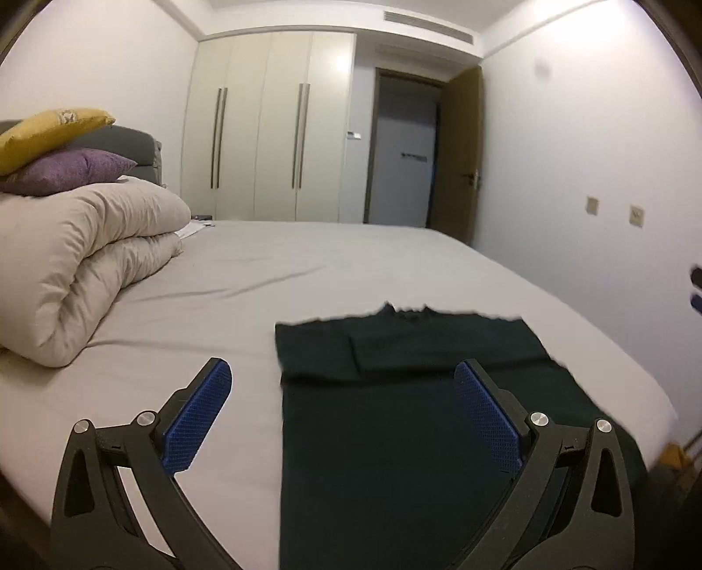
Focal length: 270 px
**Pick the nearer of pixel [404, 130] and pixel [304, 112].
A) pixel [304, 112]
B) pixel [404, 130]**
A) pixel [304, 112]

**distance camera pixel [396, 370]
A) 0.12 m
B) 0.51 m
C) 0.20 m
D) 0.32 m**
D) 0.32 m

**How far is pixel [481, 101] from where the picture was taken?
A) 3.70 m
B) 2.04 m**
B) 2.04 m

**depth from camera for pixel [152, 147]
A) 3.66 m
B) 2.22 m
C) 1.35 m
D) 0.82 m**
C) 1.35 m

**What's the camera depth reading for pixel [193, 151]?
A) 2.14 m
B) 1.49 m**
A) 2.14 m

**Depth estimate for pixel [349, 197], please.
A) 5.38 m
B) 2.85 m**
B) 2.85 m

